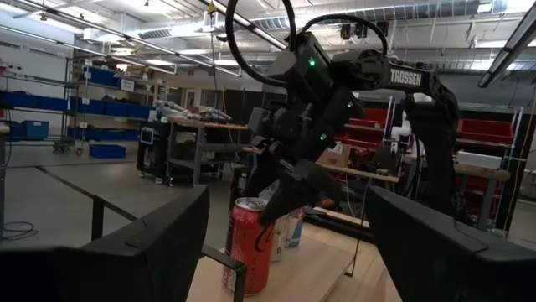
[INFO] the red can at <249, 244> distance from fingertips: 0.271 metres
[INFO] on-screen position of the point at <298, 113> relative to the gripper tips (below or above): above
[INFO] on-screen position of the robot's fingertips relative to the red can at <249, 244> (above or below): above
